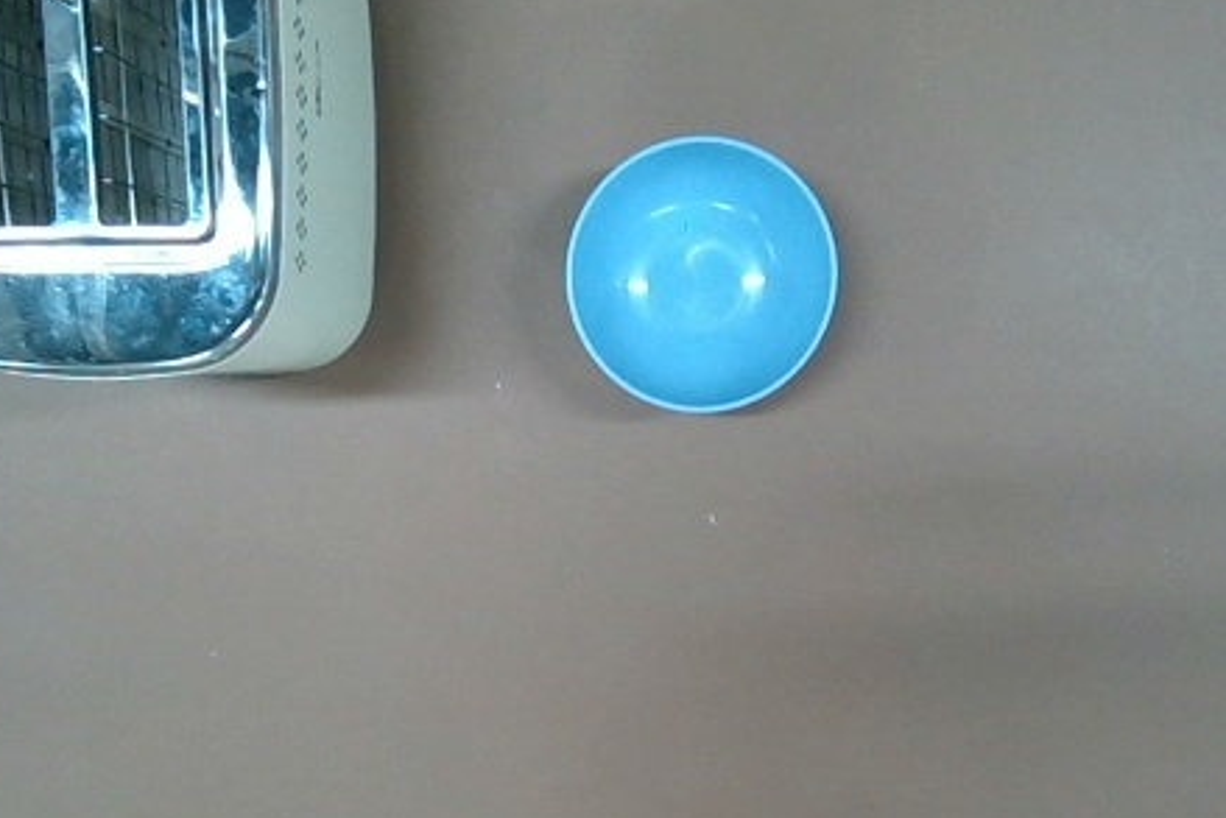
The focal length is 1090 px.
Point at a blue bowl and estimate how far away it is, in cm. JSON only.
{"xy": [699, 258], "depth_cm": 57.2}
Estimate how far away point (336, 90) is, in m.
0.485
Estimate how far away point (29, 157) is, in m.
0.444
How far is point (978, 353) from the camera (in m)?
0.595
